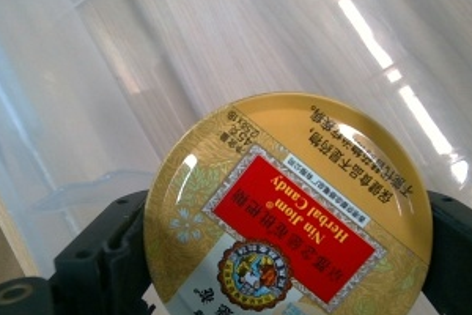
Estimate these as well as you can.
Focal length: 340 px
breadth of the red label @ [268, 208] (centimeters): 1.3
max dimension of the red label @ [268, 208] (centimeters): 3.2
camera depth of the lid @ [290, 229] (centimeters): 7.4
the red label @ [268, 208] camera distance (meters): 0.073
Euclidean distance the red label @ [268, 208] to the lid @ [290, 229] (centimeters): 0.6
